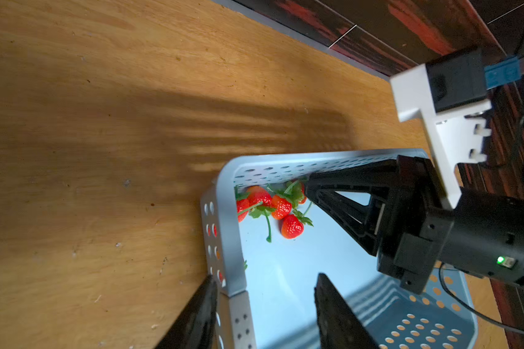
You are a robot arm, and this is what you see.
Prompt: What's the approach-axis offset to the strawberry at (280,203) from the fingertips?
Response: 112mm.

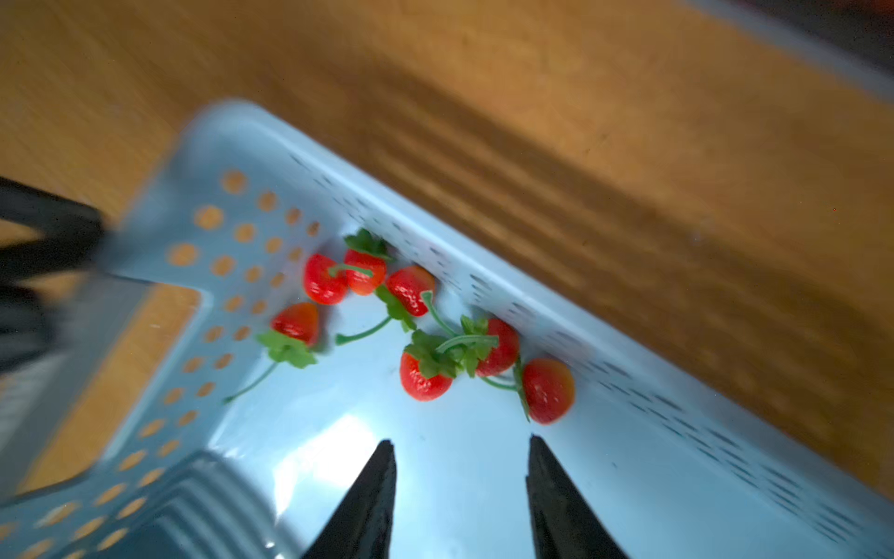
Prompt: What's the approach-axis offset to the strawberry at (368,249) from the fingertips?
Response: 84mm.

